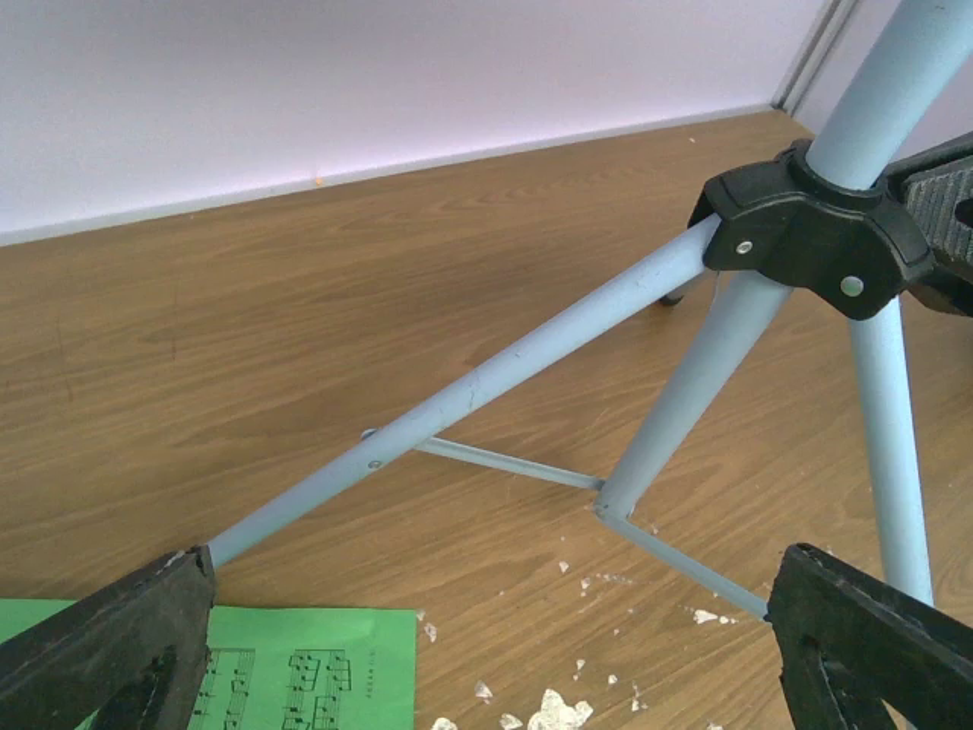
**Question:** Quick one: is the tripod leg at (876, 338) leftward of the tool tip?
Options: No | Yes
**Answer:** No

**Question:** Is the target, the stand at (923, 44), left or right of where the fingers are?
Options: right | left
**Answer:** right

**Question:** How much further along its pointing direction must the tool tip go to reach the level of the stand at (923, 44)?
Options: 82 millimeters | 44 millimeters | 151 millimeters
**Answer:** 82 millimeters

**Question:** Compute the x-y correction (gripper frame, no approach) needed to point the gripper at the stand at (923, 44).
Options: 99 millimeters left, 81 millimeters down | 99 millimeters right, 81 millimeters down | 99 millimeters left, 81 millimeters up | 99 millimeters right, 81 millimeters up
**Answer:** 99 millimeters right, 81 millimeters up

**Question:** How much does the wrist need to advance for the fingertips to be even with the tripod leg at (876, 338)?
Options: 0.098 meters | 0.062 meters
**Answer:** 0.098 meters

